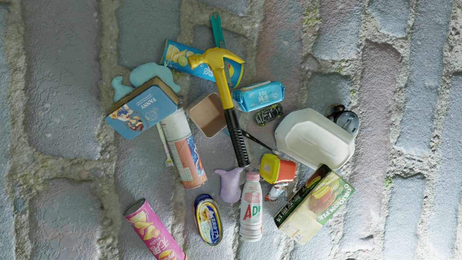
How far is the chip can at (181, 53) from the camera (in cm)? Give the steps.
Edges: (162, 51), (241, 76)
Real span across the view: about 21.7 cm
Span in the image = sqrt((241 - 162)^2 + (76 - 51)^2) = 83 px
Focal length: about 330 px
Distance = focal length * real span / span in the image = 330 * 21.7 / 83 = 86.3 cm
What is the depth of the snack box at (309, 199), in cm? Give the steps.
Edges: (339, 176), (286, 235)
Real span across the view: about 24.2 cm
Span in the image = sqrt((339 - 286)^2 + (235 - 176)^2) = 79 px
Distance = focal length * real span / span in the image = 330 * 24.2 / 79 = 101.1 cm
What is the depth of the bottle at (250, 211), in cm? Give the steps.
Edges: (251, 171), (250, 241)
Real span across the view: about 20.5 cm
Span in the image = sqrt((251 - 250)^2 + (241 - 171)^2) = 70 px
Distance = focal length * real span / span in the image = 330 * 20.5 / 70 = 96.6 cm
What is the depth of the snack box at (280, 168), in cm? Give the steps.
Edges: (259, 168), (296, 168)
Real span across the view: about 10.7 cm
Span in the image = 296 - 259 = 37 px
Distance = focal length * real span / span in the image = 330 * 10.7 / 37 = 95.4 cm
